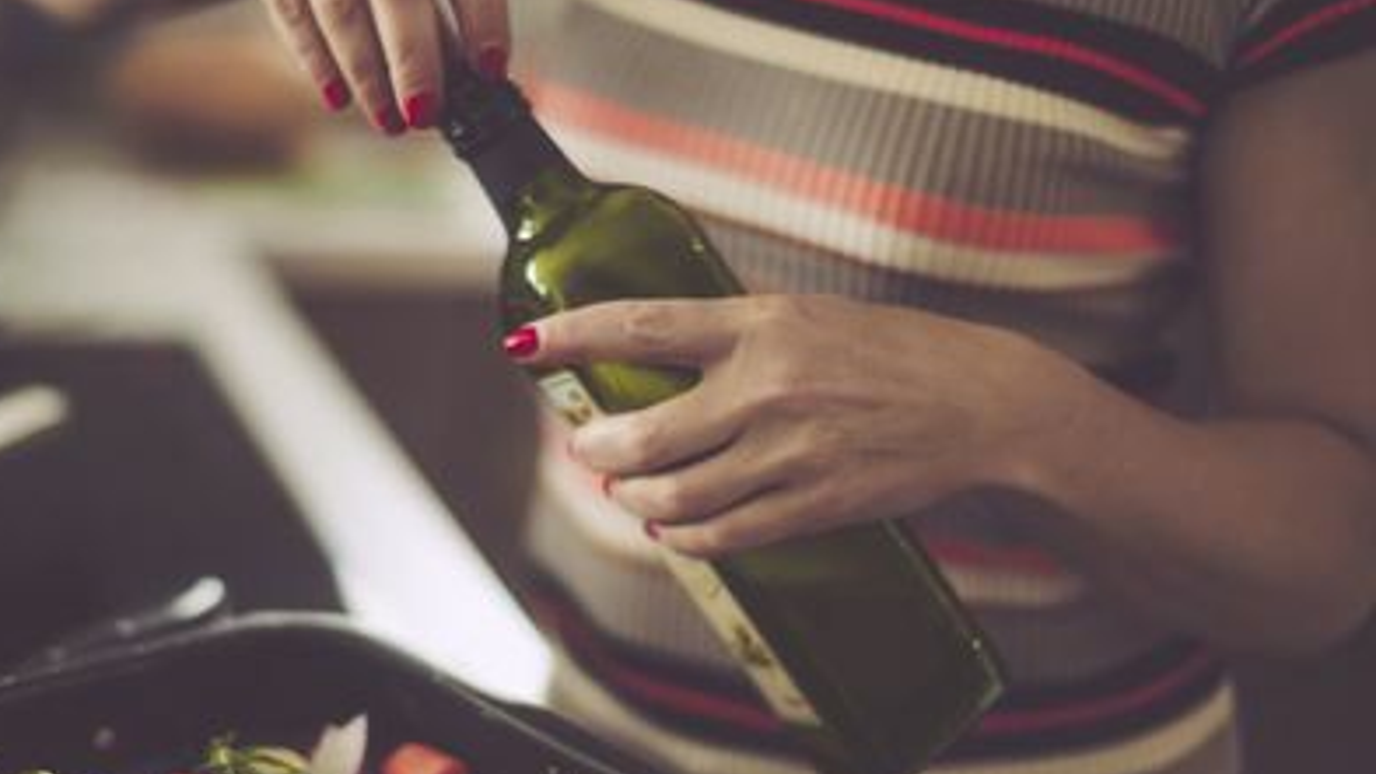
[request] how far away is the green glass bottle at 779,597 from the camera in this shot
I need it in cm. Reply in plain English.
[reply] From the viewpoint of this photo, the green glass bottle at 779,597 is 117.4 cm away.
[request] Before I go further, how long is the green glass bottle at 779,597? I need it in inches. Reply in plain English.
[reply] Judging from the image, the green glass bottle at 779,597 is about 11.4 in long.
